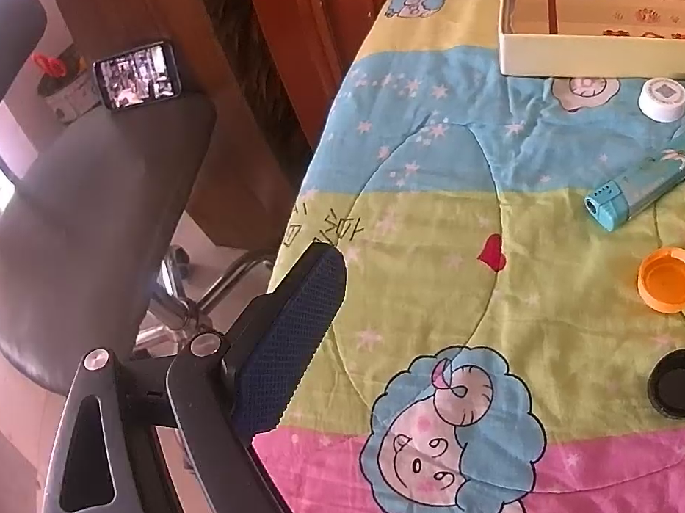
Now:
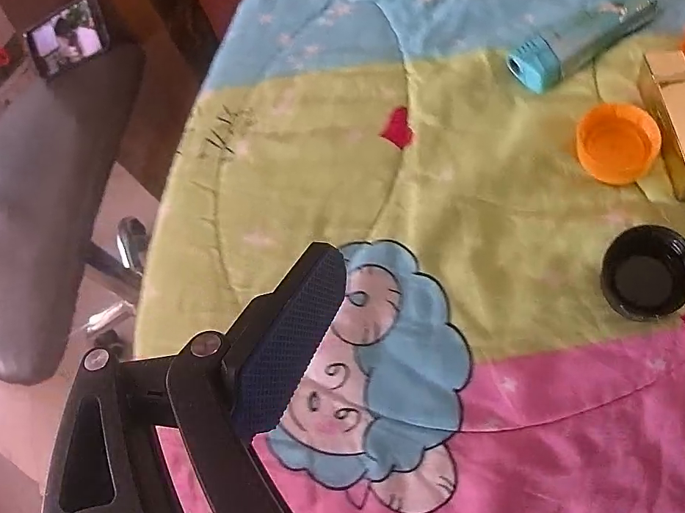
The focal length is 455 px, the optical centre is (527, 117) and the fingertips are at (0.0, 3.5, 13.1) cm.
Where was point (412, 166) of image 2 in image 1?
[504, 287]
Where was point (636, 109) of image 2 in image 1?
out of view
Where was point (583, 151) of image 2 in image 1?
[642, 285]
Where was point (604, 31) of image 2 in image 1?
[666, 178]
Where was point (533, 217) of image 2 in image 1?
[599, 336]
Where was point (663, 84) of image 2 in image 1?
out of view
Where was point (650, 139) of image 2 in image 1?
out of view
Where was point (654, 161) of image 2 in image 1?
out of view
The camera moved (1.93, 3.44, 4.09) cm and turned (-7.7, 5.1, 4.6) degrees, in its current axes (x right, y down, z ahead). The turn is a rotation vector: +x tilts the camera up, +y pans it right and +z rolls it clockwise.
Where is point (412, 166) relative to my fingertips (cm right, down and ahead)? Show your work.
Same point in image 1: (504, 287)
Lens distortion: small
Without the rotation = (504, 287) rotated by (7.7, -5.1, -4.6) degrees = (476, 224)
Disparity in x = 476 - 412 = 64 px
Pixels from centre = 476 - 527 = -51 px
Depth = (focal length * move right - pixels from centre * move ahead) / disparity = (455 * 1.93 - (-51) * 4.09) / 64 = (878.15 - (-208.59)) / 64 = 1086.74 / 64 = 17.0 cm
Right of the camera = (x - centre x) * depth / focal length = (412 - 527) * 17.0 / 455 = -4.3 cm
Down from the camera = (y - centre y) * depth / focal length = (166 - 117) * 17.0 / 455 = 1.8 cm
Offset = (right, down, depth) - fingertips = (-4.3, 1.8, 17.0) - (0.0, 3.5, 13.1) = (-4.3, -1.7, 3.9) cm
Between the fingers? no
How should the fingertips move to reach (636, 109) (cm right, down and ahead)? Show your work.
Same point in image 1: out of view, so can't triangulate
Depth by eye ≈ 16.7 cm
Right of the camera = (x - centre x) * depth / focal length = (636 - 527) * 16.7 / 455 = 4.0 cm
Down from the camera = (y - centre y) * depth / focal length = (109 - 117) * 16.7 / 455 = -0.3 cm
Offset = (right, down, depth) - fingertips = (4.0, -0.3, 16.7) - (0.0, 3.5, 13.1) = (4.0, -3.8, 3.6) cm
Between the fingers? no
